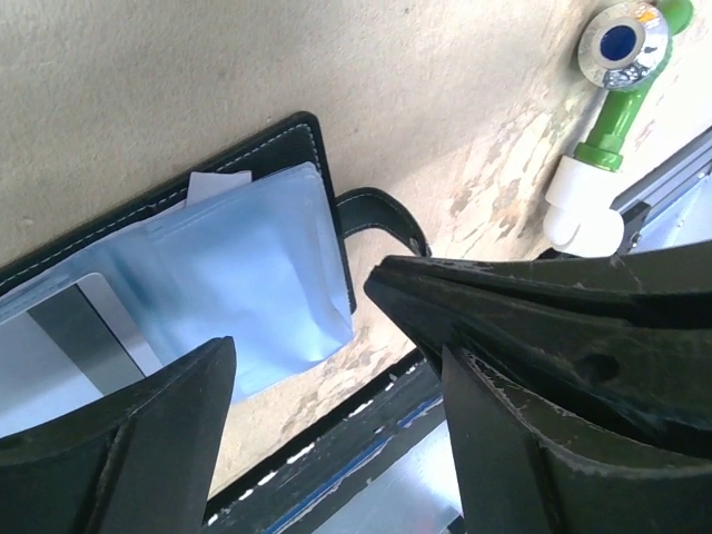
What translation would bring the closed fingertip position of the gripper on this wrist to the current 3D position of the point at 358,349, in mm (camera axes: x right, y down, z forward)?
(8, 20, 115)

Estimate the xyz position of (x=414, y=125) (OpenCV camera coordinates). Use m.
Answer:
(0.023, -0.057, 0.191)

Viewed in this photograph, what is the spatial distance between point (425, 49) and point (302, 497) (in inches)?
10.72

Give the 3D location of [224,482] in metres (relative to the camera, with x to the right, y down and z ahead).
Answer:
(-0.068, 0.112, 0.247)

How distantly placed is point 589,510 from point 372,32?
0.15m

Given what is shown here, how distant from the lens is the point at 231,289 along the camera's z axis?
155mm

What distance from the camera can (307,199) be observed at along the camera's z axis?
0.15 m

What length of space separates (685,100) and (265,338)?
0.42 metres

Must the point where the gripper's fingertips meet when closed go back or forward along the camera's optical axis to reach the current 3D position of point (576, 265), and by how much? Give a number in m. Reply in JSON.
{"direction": "back", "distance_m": 0.022}

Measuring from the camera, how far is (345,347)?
9.97 inches

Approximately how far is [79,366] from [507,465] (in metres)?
0.12

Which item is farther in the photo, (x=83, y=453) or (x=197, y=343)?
(x=197, y=343)

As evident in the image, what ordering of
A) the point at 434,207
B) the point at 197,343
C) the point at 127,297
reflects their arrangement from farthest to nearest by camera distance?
the point at 434,207, the point at 197,343, the point at 127,297

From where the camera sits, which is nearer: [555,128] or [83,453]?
[83,453]

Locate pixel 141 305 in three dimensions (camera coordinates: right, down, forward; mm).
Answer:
(-63, 11, 140)

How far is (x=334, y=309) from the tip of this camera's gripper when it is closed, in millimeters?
37

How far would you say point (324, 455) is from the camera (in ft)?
0.98

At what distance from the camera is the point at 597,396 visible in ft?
0.33

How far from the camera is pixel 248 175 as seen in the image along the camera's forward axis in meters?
0.14

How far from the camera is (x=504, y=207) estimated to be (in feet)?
0.93

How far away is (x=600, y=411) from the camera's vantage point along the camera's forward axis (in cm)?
10.2

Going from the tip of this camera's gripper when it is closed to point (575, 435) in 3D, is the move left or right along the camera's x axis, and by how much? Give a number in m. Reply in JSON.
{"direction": "right", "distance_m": 0.042}

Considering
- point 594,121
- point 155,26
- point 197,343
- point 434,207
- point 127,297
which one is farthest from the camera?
point 594,121

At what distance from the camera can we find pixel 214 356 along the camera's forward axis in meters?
0.12

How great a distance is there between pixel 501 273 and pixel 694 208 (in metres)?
0.62

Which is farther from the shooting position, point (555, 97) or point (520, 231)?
point (520, 231)

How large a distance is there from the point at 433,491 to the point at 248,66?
519mm
